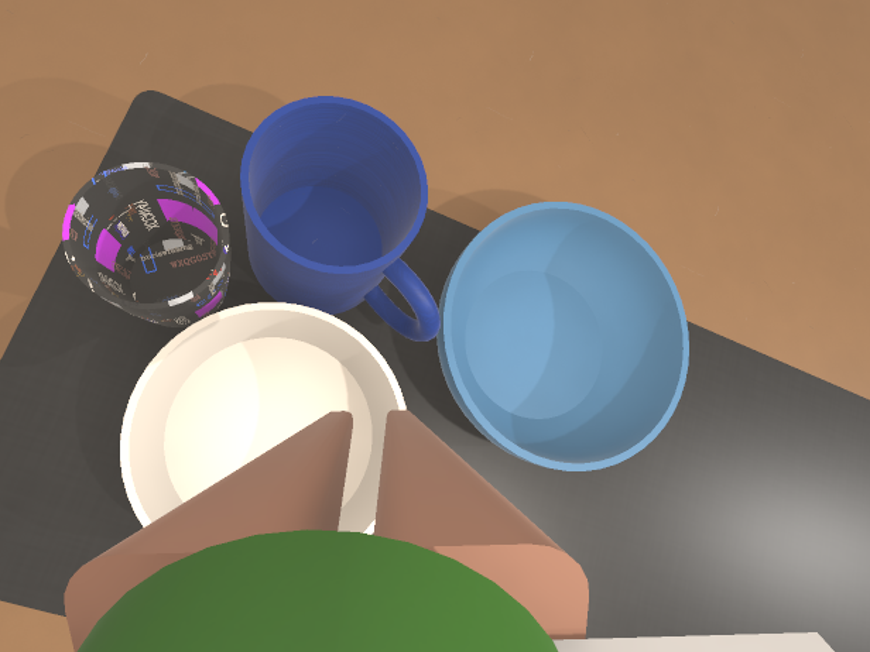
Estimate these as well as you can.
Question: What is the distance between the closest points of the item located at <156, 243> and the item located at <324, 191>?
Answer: 7 mm.

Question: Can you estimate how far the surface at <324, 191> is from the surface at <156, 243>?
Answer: 89 mm.

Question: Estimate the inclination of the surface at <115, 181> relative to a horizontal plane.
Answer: 88 deg.

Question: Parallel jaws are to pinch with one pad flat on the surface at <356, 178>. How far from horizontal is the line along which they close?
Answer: 0 deg.

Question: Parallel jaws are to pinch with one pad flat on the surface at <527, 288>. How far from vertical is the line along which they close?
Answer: 0 deg.

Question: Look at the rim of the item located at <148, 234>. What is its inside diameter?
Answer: 53 mm.

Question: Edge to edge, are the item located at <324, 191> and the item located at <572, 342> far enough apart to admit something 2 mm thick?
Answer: Yes.

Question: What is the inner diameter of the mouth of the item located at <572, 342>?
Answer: 130 mm.

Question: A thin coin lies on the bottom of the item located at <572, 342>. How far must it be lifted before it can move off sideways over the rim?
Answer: 42 mm.

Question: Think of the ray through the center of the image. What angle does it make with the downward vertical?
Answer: 19 deg.

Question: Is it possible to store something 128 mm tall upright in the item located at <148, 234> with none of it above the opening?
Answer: No.

